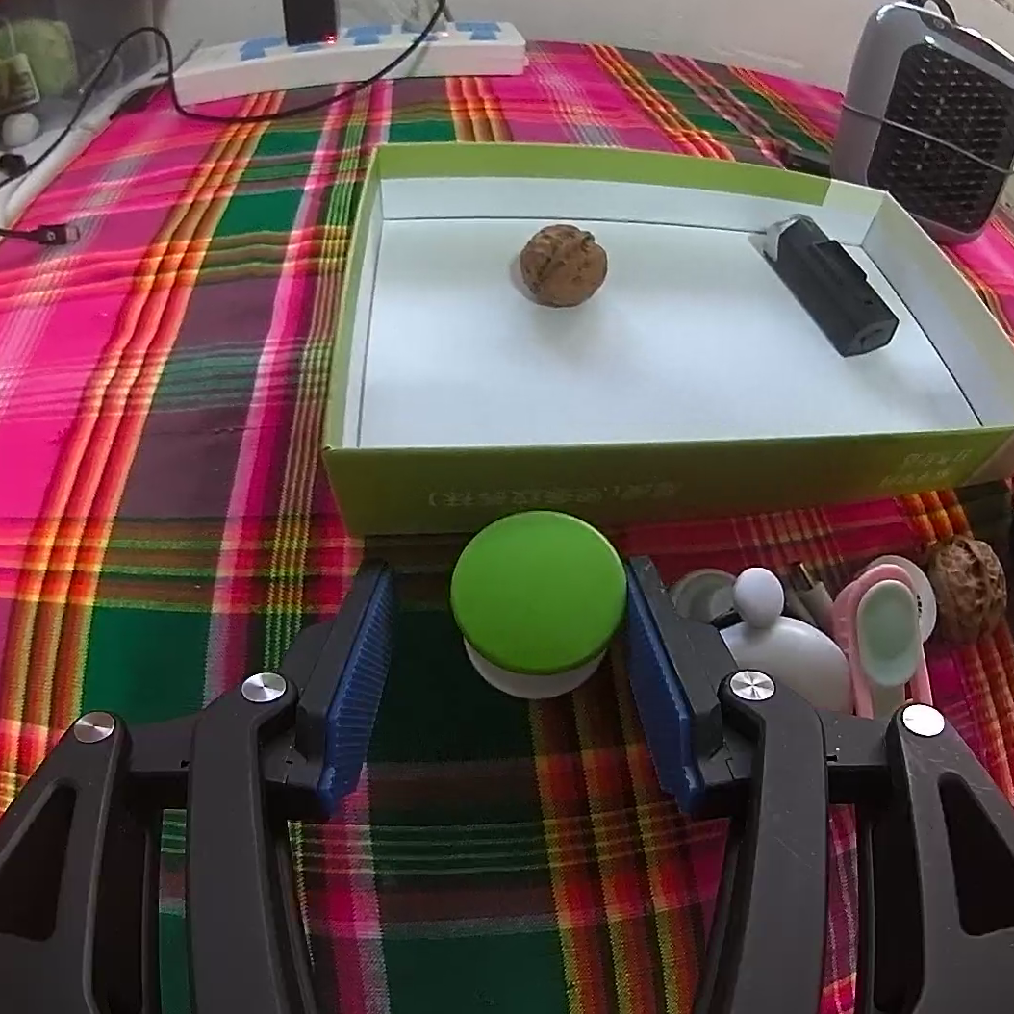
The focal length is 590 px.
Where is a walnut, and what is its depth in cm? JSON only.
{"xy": [561, 260], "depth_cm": 18.6}
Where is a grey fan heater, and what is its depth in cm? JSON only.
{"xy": [935, 108], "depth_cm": 21.9}
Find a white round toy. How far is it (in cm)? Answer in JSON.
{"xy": [770, 642], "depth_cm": 10.5}
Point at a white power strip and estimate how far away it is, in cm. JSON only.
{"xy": [262, 64], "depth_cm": 32.7}
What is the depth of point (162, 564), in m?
0.134
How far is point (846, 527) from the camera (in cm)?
15.4
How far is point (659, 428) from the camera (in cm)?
17.2
